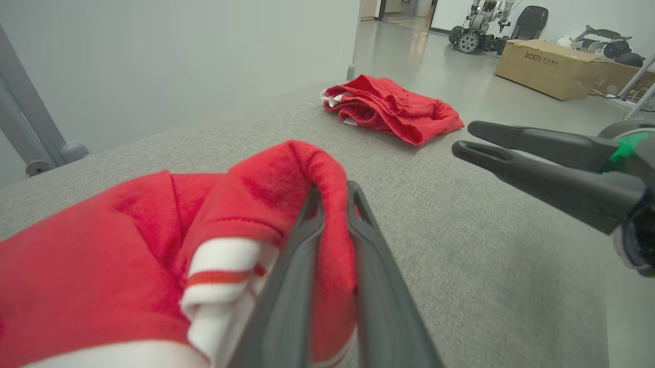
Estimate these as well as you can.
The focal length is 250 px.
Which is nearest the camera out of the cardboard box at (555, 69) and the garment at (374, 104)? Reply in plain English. The garment is nearer.
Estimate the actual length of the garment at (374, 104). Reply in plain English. Best guess, 0.197 metres.
